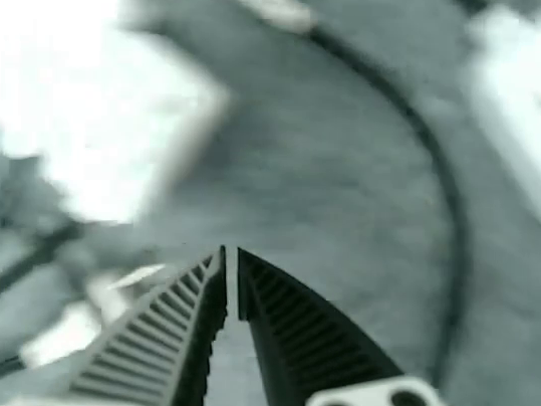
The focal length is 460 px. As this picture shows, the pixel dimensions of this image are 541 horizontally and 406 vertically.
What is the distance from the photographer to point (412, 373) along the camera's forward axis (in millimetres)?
130

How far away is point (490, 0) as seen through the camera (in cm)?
10.4

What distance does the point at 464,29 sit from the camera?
107 mm

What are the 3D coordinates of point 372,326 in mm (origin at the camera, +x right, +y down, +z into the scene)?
(28, 34, 128)

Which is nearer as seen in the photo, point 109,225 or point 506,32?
point 506,32

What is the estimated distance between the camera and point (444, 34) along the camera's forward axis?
0.11 meters

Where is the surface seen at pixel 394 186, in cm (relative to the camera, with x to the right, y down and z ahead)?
(3.2, -0.4, 11.7)

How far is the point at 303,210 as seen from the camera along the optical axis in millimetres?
122

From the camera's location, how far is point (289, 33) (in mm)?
112

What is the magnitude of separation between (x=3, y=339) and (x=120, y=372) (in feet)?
0.27

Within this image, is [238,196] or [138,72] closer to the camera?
[138,72]

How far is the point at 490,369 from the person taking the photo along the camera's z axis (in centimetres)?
12.8

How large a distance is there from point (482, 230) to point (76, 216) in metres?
0.11

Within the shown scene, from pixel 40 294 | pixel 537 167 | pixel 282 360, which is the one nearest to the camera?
pixel 282 360

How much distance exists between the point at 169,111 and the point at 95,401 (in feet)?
0.20

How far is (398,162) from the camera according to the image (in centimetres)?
11.5

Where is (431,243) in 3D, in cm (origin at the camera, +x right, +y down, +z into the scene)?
(4.2, 1.1, 12.0)

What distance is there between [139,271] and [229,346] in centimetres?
3.4

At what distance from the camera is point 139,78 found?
10.2 cm

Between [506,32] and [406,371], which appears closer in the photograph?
[506,32]

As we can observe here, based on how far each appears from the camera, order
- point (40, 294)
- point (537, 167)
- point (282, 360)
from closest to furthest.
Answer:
1. point (282, 360)
2. point (537, 167)
3. point (40, 294)

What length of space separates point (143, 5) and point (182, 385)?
0.289ft

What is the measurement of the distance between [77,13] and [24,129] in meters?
0.03
